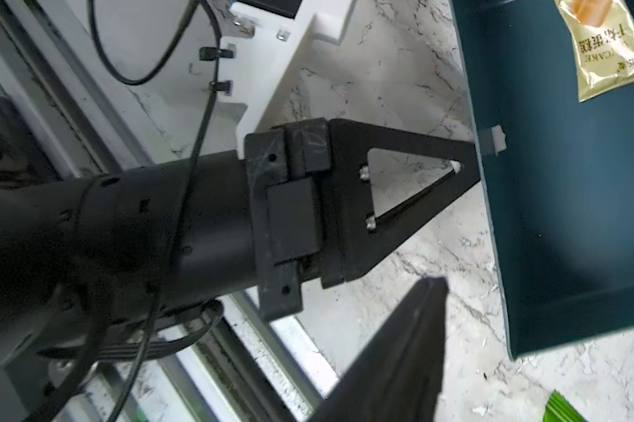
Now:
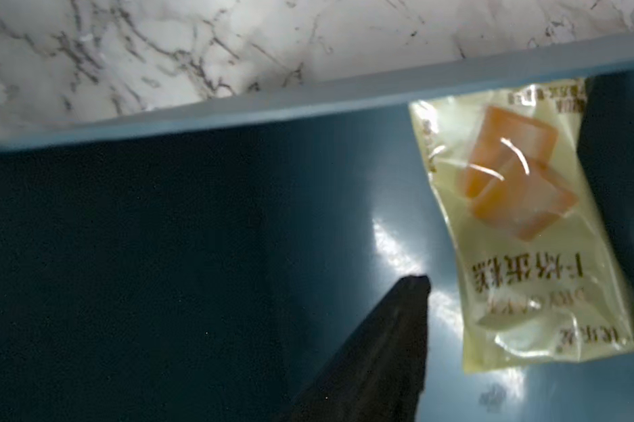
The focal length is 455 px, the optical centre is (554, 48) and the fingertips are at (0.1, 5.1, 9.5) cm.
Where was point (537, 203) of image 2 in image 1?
[602, 5]
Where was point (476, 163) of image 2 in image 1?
out of view
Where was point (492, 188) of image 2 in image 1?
[583, 6]
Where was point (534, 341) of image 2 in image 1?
[608, 71]
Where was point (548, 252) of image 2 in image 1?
[608, 29]
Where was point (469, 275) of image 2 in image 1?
[579, 49]
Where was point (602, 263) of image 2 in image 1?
[628, 24]
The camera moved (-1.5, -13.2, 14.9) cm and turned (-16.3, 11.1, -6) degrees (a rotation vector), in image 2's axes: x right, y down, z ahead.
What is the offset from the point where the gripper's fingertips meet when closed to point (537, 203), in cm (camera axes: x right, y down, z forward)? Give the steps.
In image 1: (602, 5)
Lens distortion: small
Corrected for the turn = (602, 5) rotated by (16.3, -11.1, 6) degrees = (525, -132)
Disparity in y = -132 - 203 = -335 px
Pixels from centre = -132 - 48 = -180 px
Depth = (focal length * move down - pixels from centre * move ahead) / disparity = (455 * (-13.2) - (-180) * 14.9) / (-335) = (-6006 - (-2682)) / (-335) = -3324 / (-335) = 9.9 cm
Right of the camera ≈ -0.4 cm
Down from the camera ≈ 3.2 cm
Offset = (right, down, depth) - fingertips = (-0.4, 3.2, 9.9) - (0.1, 5.1, 9.5) = (-0.5, -1.9, 0.4) cm
Between the fingers? maybe
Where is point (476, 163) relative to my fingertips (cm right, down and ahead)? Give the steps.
In image 1: out of view, so can't triangulate
Estimated depth ≈ 10.5 cm
Right of the camera ≈ -1.8 cm
Down from the camera ≈ 2.5 cm
Offset = (right, down, depth) - fingertips = (-1.8, 2.5, 10.5) - (0.1, 5.1, 9.5) = (-1.9, -2.6, 1.0) cm
Between the fingers? no
